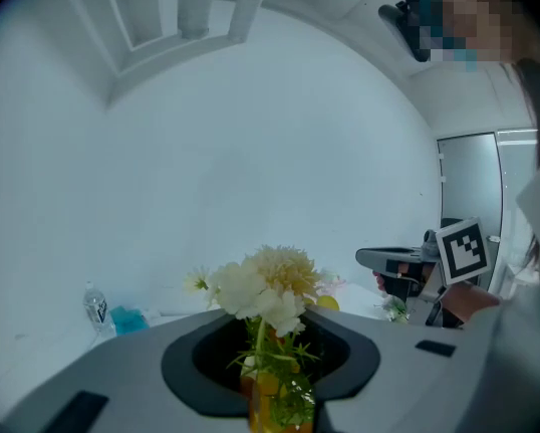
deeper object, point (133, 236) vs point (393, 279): point (133, 236)
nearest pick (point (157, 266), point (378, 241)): point (157, 266)
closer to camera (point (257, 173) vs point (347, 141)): point (257, 173)
